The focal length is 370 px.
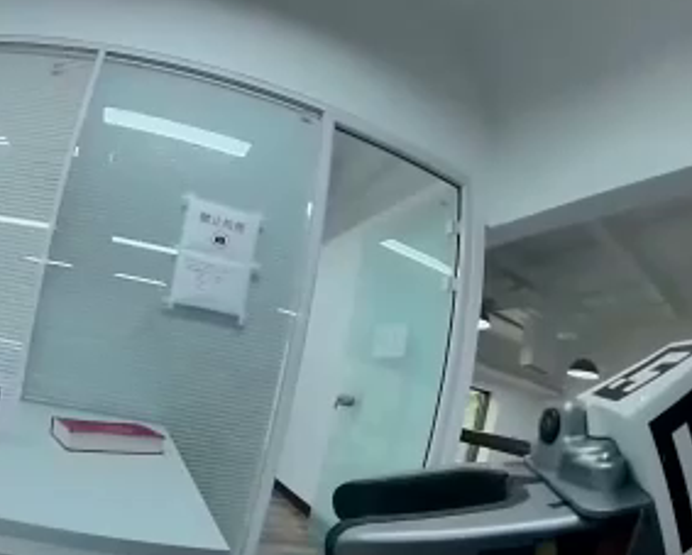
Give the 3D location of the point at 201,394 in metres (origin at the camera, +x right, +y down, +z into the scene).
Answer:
(-0.560, 0.465, 1.370)

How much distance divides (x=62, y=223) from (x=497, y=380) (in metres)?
4.037

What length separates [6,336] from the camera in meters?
0.971

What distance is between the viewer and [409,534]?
126 millimetres

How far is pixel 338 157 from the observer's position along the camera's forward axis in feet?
7.699

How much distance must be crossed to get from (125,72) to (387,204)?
6.141ft

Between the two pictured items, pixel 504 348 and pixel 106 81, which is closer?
pixel 106 81

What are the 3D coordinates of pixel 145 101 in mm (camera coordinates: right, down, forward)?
(-804, -848, 1510)

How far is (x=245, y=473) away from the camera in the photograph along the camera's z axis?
1.410 meters

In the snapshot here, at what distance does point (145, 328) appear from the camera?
1.297 meters

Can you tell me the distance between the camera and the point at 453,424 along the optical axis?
6.797ft

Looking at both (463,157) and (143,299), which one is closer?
(143,299)

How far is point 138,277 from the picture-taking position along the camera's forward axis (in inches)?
52.14

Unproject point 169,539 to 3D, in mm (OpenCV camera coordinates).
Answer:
(-207, 343, 366)

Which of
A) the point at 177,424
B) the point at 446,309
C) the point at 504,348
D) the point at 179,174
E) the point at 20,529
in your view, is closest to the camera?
the point at 20,529

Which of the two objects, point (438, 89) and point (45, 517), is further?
point (438, 89)

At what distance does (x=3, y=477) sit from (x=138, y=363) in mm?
950

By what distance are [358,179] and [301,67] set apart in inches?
30.47

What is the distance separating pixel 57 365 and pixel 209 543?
1128 millimetres

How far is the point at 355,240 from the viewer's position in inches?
120.81

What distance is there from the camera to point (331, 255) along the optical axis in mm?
3011

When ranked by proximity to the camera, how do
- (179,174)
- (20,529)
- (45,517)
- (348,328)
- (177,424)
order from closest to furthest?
(20,529)
(45,517)
(177,424)
(179,174)
(348,328)

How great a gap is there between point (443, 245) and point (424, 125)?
703 mm
